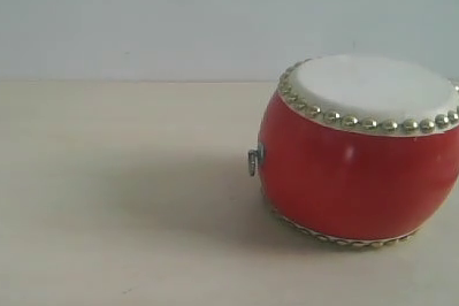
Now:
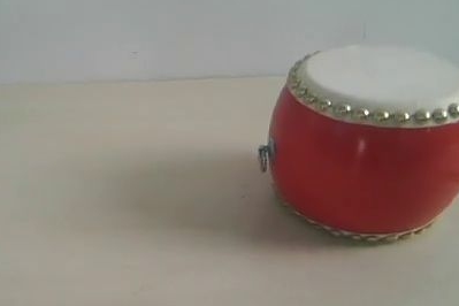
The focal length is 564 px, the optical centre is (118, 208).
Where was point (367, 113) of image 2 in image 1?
[356, 121]
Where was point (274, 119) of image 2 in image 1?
[264, 123]
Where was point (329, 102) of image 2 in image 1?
[319, 109]
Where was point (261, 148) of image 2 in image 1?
[251, 153]
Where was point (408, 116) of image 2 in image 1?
[396, 125]
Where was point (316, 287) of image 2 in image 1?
[302, 291]
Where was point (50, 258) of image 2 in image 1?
[37, 256]
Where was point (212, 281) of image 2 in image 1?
[199, 283]
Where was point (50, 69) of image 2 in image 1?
[41, 66]
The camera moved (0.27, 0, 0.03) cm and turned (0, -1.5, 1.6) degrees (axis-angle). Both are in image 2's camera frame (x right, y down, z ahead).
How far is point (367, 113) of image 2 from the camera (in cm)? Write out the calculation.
Same point in image 1: (356, 121)
Lens distortion: small
Corrected for the turn = (356, 121) rotated by (0, 1.5, -1.6) degrees = (371, 113)
Disparity in x = 371 − 367 = 4 px, too small to triangulate
Depth by eye ≈ 35.6 cm
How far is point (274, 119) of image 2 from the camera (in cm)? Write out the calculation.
Same point in image 1: (264, 123)
Lens distortion: small
Corrected for the turn = (264, 123) rotated by (0, 1.5, -1.6) degrees = (277, 118)
Disparity in x = 277 − 274 = 3 px, too small to triangulate
Depth by eye ≈ 42.6 cm
